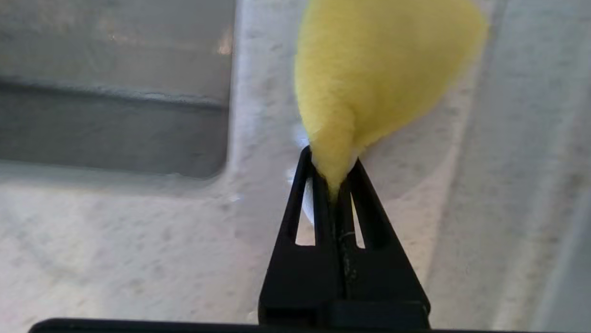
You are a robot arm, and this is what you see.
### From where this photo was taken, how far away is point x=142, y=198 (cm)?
13.6 cm

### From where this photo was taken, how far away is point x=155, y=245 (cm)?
13.9 cm

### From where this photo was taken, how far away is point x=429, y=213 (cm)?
14.3 cm

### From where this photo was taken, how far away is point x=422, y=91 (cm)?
11.4 cm

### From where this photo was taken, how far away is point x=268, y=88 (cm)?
12.7 cm

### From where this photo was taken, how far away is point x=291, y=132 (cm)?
13.3 cm

